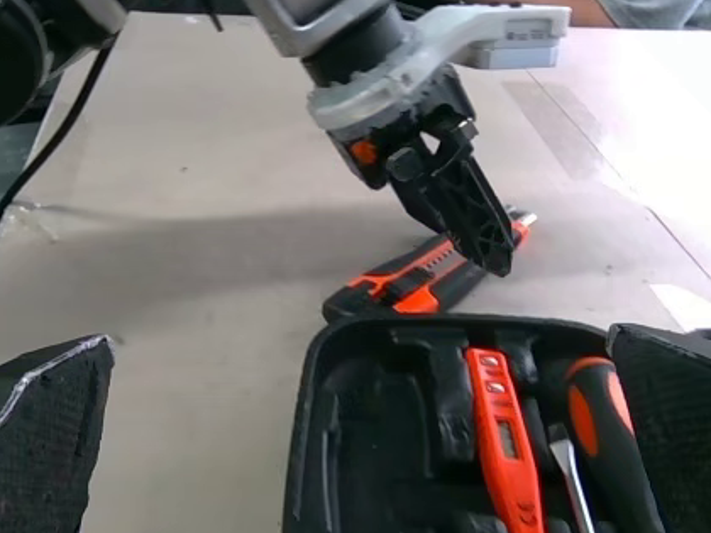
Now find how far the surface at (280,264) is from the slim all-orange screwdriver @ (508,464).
15.3 centimetres
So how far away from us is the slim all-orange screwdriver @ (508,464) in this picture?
22.3 centimetres
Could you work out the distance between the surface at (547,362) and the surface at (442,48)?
13.4 centimetres
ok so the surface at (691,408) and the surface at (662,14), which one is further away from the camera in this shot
the surface at (662,14)
